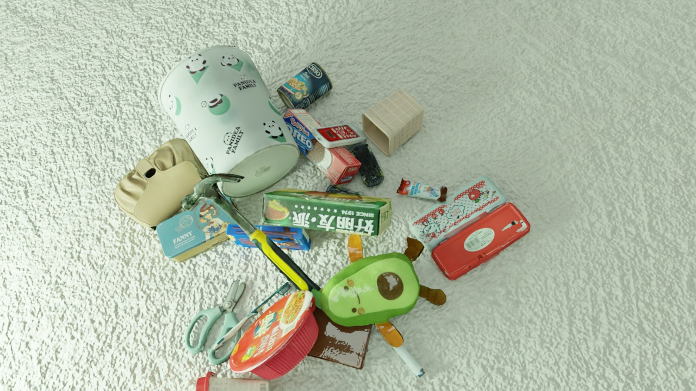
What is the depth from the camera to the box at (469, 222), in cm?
100.9
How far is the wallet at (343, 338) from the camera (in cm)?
95.8
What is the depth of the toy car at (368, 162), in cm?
109.0
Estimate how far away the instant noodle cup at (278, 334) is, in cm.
91.0
